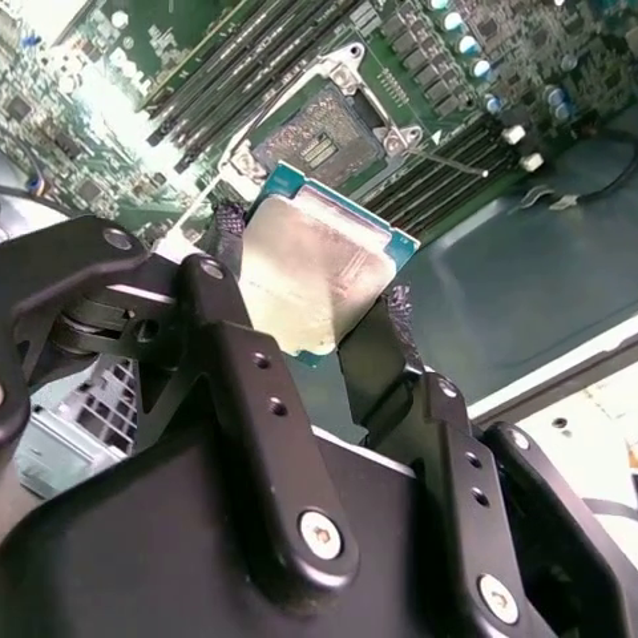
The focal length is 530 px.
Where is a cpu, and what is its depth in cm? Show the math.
Pixel: (324, 251)
Edges: (243, 229), (368, 307)
Span in the image = √((368 − 243)² + (307 − 229)²) = 147 px
Actual span ≈ 4.2 cm
Distance = focal length × actual span / span in the image = 530 × 4.2 / 147 = 15.1 cm
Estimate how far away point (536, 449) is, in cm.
11.1
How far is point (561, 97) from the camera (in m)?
0.276
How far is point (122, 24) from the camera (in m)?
0.273
